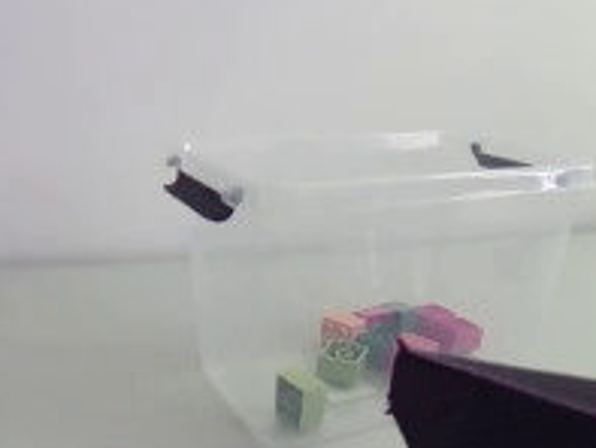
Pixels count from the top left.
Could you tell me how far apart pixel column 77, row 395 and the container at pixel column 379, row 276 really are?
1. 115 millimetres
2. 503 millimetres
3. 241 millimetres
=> 3.
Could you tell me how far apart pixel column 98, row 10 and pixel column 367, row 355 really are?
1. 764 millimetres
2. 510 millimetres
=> 2.
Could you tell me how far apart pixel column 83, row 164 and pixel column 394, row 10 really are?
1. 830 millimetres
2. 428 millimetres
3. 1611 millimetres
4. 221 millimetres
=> 2.
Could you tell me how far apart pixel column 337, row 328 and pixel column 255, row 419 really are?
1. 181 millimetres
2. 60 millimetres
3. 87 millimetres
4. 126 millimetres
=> 3.
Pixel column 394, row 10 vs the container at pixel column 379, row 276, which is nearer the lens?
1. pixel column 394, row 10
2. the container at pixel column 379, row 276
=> 2.
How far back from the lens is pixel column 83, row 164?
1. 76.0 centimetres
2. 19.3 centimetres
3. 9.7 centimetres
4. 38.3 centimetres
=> 1.
